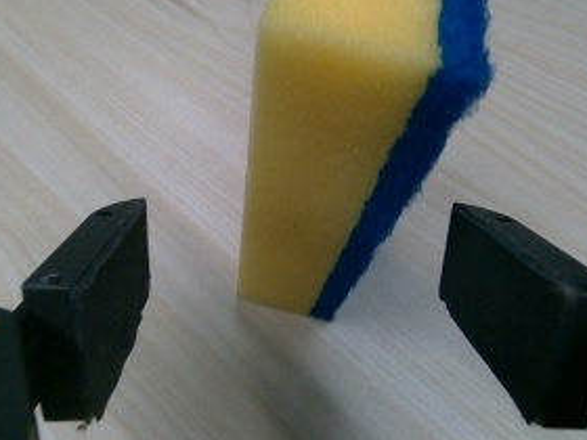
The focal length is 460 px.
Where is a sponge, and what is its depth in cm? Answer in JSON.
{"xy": [374, 72], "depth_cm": 6.7}
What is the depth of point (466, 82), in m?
0.065
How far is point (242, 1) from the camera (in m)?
0.246
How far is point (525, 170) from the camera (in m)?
0.193
